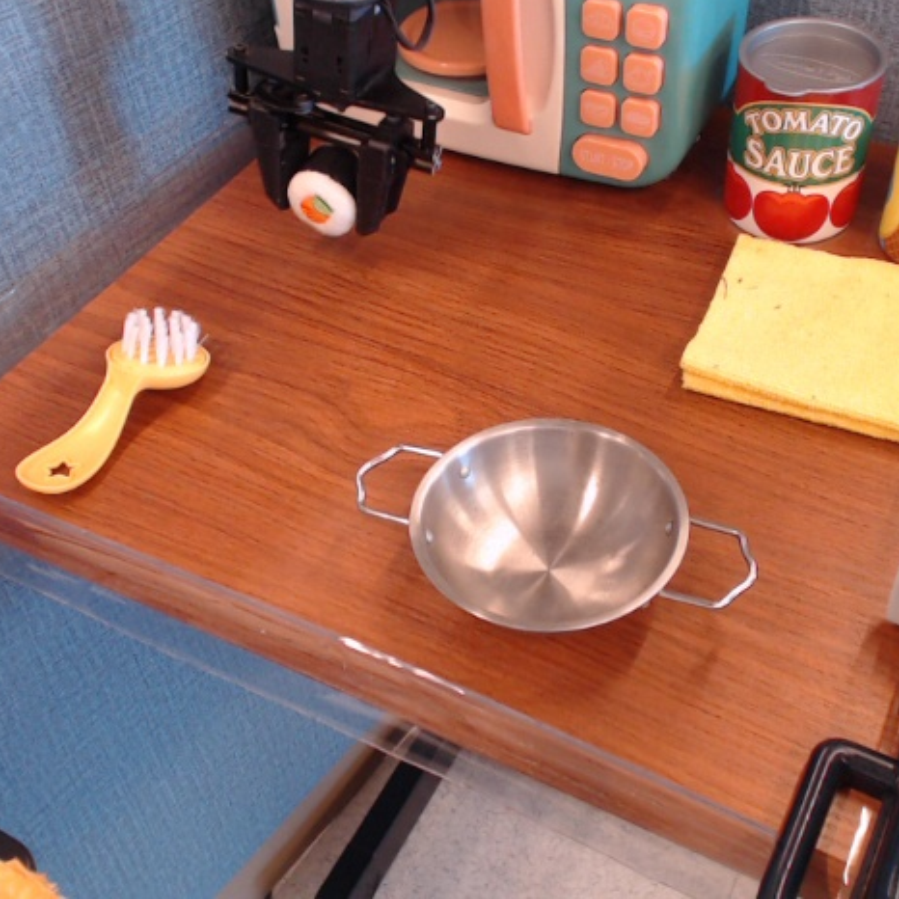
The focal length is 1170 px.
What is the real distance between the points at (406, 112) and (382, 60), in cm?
3.5
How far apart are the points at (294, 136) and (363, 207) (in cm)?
4.8
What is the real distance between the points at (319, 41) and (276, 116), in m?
0.04
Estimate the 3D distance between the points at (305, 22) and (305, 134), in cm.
5.6
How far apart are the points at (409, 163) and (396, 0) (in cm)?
6.9
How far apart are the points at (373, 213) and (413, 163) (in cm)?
3.1
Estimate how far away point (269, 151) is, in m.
0.53
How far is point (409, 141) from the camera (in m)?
0.52
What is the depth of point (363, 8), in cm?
47.2
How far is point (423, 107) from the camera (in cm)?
50.3
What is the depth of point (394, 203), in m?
0.55
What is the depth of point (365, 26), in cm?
48.7
